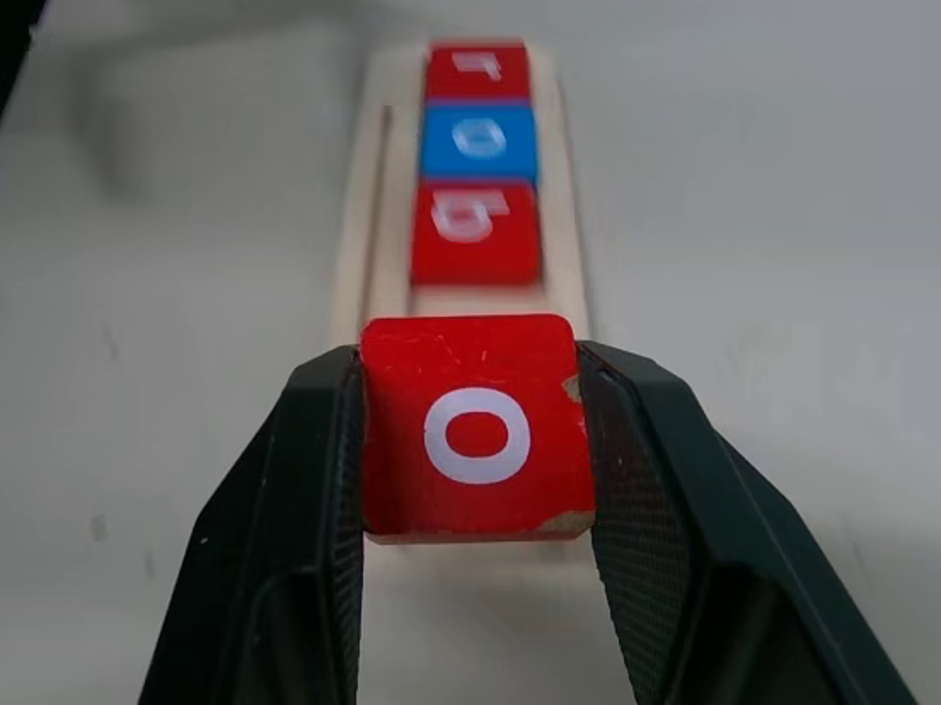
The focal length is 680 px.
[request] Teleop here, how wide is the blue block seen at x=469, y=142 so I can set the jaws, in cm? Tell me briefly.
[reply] To grasp the blue block seen at x=469, y=142, the gripper must open about 3.2cm.
